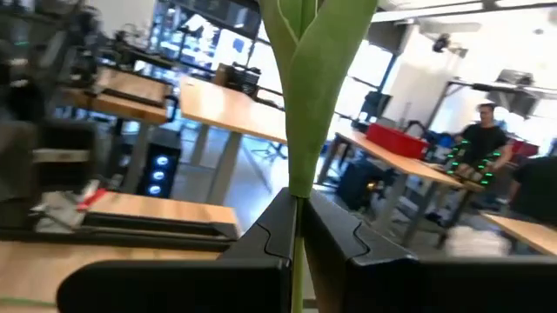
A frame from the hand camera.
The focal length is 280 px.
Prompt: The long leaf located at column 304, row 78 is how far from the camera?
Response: Roughly 8.8 centimeters from the viewpoint.

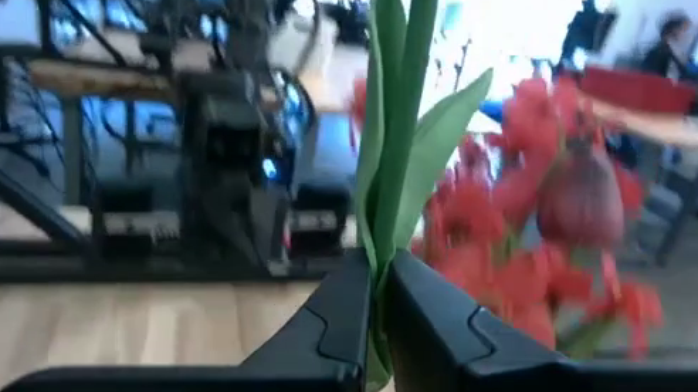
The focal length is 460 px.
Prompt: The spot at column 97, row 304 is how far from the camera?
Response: Roughly 50.6 centimeters from the viewpoint.

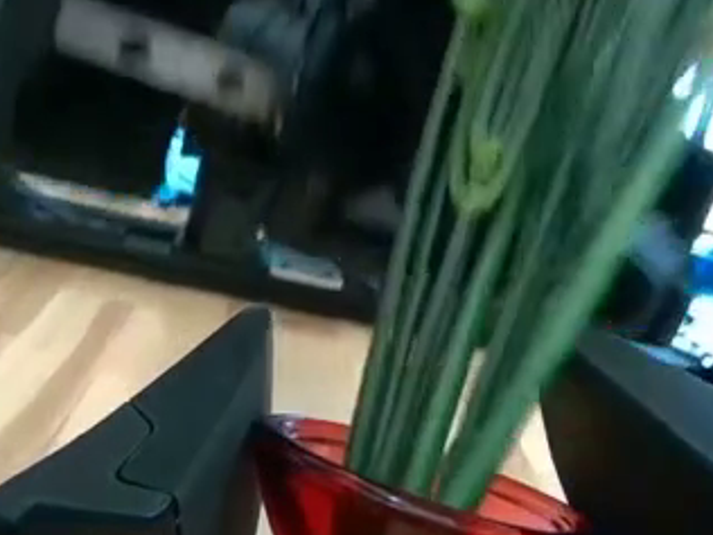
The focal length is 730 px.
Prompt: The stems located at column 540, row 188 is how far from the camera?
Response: Roughly 8.8 centimeters from the viewpoint.

